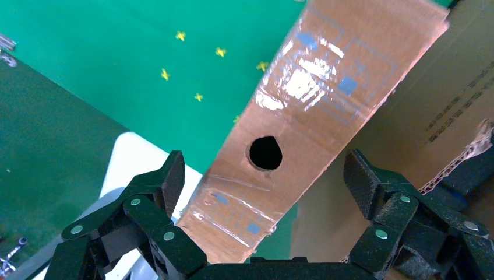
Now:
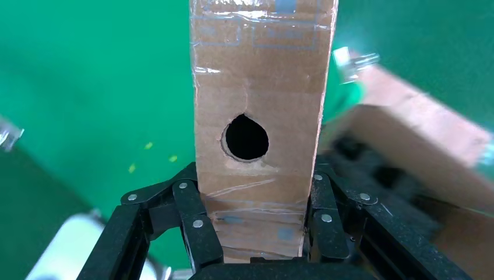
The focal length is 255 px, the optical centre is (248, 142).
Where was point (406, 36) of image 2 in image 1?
out of view
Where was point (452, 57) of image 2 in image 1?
out of view
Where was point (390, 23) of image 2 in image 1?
out of view
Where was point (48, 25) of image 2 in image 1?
out of view
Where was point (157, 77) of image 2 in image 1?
out of view
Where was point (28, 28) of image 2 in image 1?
out of view
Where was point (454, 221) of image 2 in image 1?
out of view
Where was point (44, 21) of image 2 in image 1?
out of view
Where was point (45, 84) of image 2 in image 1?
out of view
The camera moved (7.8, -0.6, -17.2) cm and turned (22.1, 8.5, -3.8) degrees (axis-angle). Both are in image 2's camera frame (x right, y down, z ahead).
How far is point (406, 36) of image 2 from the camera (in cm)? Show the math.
In image 1: out of view, so can't triangulate
Depth ≈ 45.4 cm
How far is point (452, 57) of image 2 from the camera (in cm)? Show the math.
In image 1: out of view, so can't triangulate
Depth ≈ 44.5 cm
